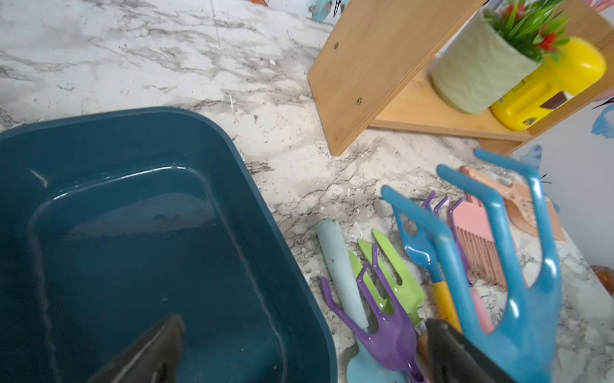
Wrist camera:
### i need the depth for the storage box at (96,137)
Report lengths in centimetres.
19.1 centimetres

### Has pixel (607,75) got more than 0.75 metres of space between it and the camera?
no

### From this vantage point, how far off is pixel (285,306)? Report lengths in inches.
8.6 inches

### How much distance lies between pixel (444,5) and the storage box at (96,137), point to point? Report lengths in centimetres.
30.0 centimetres

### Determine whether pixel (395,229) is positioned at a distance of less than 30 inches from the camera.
yes

